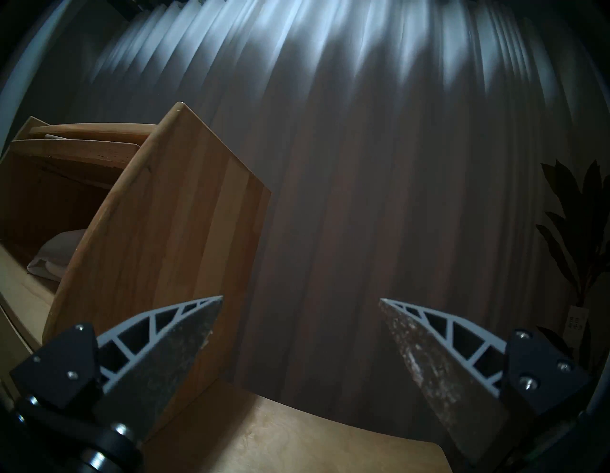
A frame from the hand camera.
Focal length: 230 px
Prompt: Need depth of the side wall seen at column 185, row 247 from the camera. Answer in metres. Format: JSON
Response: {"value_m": 0.253}

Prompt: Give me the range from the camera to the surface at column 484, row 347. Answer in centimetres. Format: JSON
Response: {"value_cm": 6.0}

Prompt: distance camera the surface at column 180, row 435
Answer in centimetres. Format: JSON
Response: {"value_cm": 25.7}

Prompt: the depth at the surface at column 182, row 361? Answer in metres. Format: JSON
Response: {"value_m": 0.077}

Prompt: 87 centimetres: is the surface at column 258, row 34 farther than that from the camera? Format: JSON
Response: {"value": true}

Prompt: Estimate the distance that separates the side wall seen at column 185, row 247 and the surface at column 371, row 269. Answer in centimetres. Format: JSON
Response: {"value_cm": 77.6}

